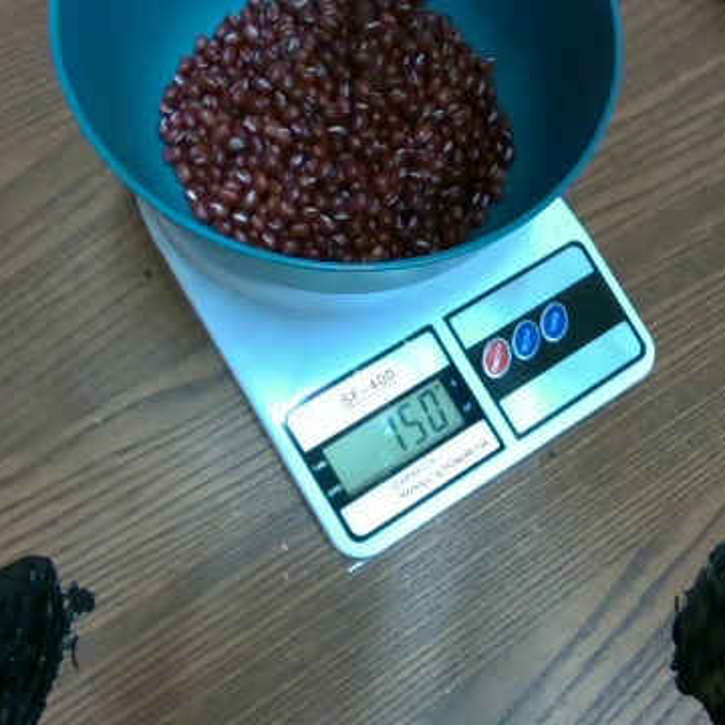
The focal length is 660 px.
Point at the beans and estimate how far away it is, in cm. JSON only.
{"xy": [335, 131], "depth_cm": 22.7}
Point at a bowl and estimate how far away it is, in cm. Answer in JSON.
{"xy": [103, 81], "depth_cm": 19.9}
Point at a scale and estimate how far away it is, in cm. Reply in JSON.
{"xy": [534, 373], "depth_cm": 25.8}
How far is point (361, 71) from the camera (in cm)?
23.9
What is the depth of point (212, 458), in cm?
25.4
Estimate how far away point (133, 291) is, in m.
0.27
